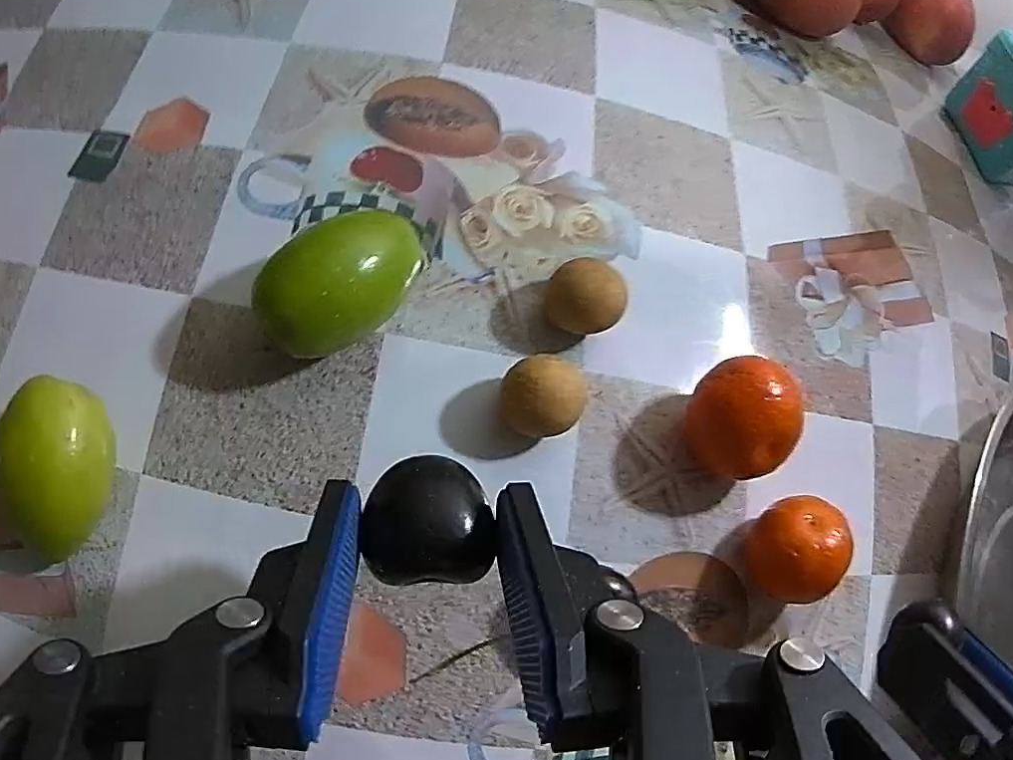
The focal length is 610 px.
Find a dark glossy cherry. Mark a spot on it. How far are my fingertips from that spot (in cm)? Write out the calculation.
Where the fingertips would meet: at (419, 496), depth ≈ 13.1 cm
Dark glossy cherry: at (429, 528), depth ≈ 11.5 cm
Forward = object depth − fingertip depth = 11.5 − 13.1 = -1.6 cm
Right of the fingertips ≈ 0.2 cm
Down from the fingertips ≈ 0.2 cm
Total distance = √(forward² + right² + down²) = √((-1.6)² + 0.2² + 0.2²) = 1.6 cm
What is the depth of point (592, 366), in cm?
19.9
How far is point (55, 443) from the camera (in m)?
0.143
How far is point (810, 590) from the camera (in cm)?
15.1
